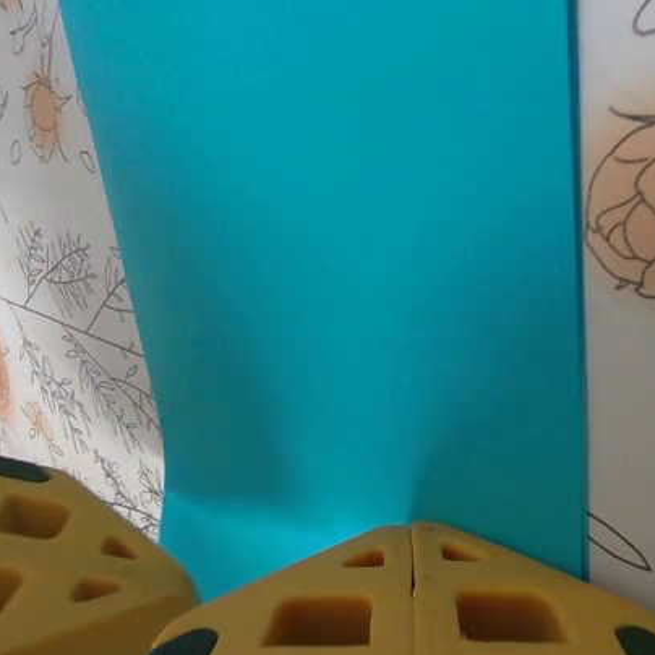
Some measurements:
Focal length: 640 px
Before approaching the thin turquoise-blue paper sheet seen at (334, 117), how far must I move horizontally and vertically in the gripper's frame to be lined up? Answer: left by 1.1 centimetres, up by 5.9 centimetres
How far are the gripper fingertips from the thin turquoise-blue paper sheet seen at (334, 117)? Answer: 6.2 centimetres
